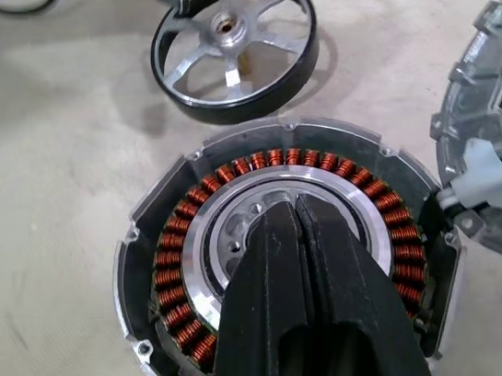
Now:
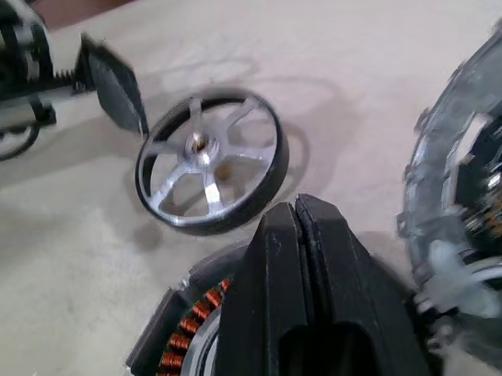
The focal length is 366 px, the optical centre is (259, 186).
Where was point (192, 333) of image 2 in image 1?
[200, 202]
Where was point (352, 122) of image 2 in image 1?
[388, 35]
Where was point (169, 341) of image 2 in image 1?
[176, 206]
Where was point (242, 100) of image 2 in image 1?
out of view
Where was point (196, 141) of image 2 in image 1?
[223, 21]
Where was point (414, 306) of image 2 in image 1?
[436, 202]
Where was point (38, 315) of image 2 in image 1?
[38, 175]
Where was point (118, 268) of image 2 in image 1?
[124, 142]
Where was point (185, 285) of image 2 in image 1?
[198, 156]
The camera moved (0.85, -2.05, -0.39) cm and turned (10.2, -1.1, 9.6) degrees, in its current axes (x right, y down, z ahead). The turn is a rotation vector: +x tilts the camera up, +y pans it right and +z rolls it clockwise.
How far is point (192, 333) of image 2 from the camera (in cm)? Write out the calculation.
Same point in image 1: (200, 202)
Lens distortion: small
Corrected for the turn = (200, 202) rotated by (-10.2, 1.1, -9.6) degrees = (215, 277)
Parallax in y = 277 - 333 = -56 px
Pixels from centre = 277 - 186 = 91 px
Depth = (focal length × move down - pixels from centre × move ahead) / parallax = (366 × (-2.05) - 91 × (-0.39)) / (-56) = (-750.3 - (-35.49)) / (-56) = -714.81 / (-56) = 12.8 cm
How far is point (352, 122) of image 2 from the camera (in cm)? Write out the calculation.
Same point in image 1: (388, 35)
Lens distortion: small
Corrected for the turn = (388, 35) rotated by (-10.2, 1.1, -9.6) degrees = (368, 87)
Parallax in y = 87 - 122 = -35 px
Pixels from centre = 87 - 186 = -99 px
Depth = (focal length × move down - pixels from centre × move ahead) / parallax = (366 × (-2.05) - (-99) × (-0.39)) / (-35) = (-750.3 - 38.61) / (-35) = -788.91 / (-35) = 22.5 cm
